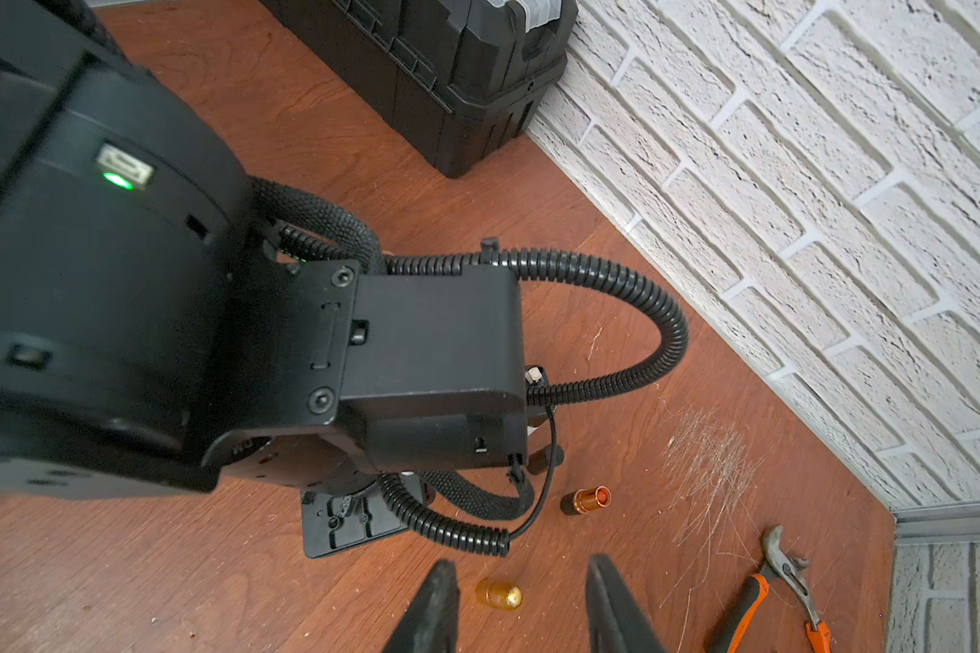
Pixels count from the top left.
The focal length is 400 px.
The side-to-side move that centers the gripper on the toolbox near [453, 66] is 8.1 cm to the left.
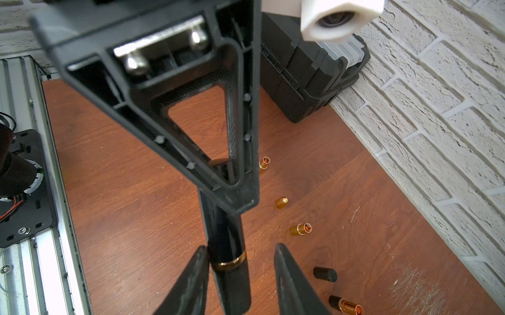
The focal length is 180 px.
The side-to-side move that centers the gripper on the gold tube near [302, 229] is 10.9 cm to the right.
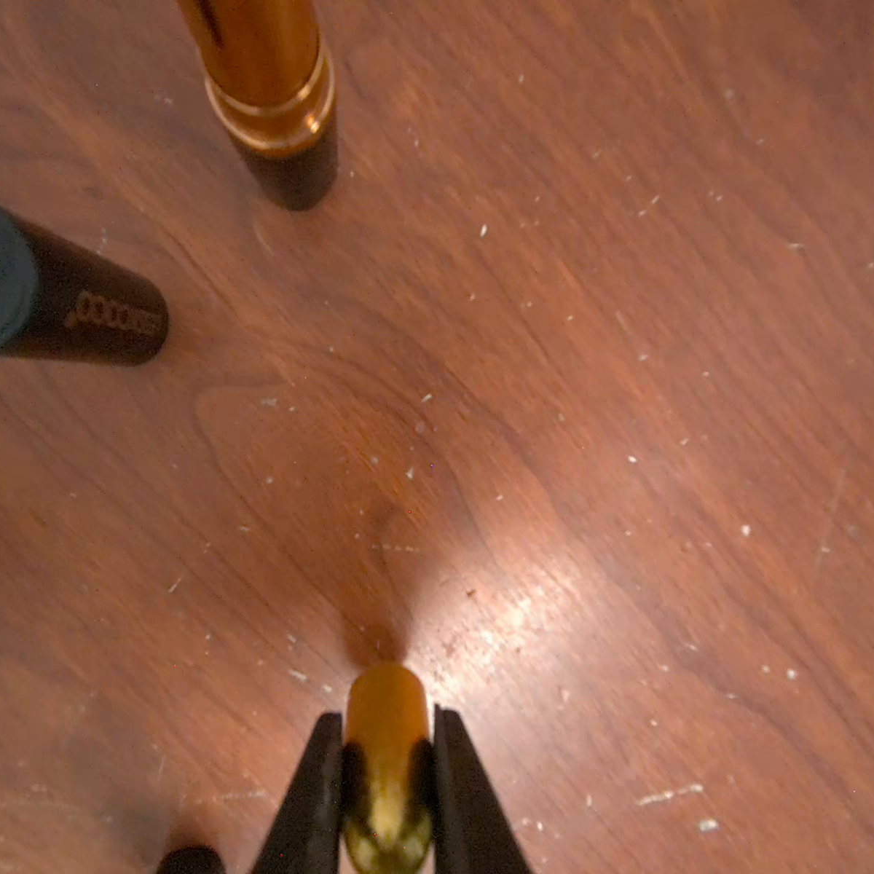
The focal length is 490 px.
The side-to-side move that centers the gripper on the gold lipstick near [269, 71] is 1.7 cm to the left.
